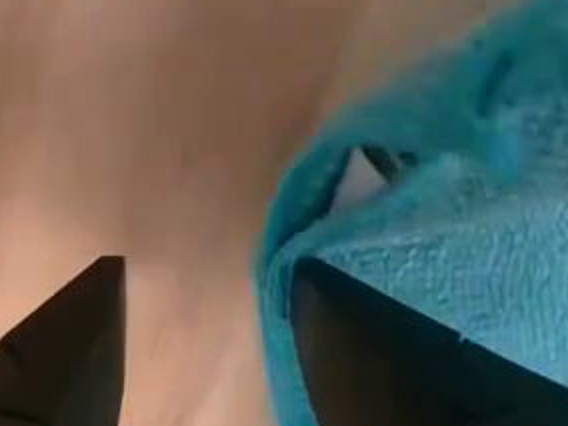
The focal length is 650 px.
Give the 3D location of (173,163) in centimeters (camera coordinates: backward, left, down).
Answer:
(-10.5, 1.8, -0.8)

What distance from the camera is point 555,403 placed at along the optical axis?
0.225ft

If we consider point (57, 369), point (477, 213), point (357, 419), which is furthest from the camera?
point (477, 213)

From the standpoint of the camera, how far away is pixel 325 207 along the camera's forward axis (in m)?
0.108

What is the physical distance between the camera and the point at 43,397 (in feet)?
0.193

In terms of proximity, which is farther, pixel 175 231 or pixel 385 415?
pixel 175 231

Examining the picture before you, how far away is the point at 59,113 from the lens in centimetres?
10.0

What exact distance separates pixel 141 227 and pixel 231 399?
0.038 meters

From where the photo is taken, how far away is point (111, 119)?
10.2 centimetres

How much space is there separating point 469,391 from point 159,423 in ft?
0.238

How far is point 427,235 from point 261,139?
3.1 cm

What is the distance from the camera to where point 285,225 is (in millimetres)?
109

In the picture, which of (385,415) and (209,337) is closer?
(385,415)

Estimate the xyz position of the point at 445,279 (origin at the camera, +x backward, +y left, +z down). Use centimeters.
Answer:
(-11.3, -2.5, 1.1)

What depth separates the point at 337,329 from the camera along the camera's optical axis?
3.61 inches

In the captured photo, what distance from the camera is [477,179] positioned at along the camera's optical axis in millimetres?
106

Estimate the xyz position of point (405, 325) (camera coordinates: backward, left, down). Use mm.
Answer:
(-85, -14, 14)

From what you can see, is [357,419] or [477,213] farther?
[477,213]

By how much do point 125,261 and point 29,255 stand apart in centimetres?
2.1

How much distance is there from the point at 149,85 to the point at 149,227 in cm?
2.4

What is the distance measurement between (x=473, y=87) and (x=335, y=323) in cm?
4.0

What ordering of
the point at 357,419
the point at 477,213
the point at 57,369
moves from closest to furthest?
the point at 57,369 < the point at 357,419 < the point at 477,213

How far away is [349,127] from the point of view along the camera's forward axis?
10.3 cm
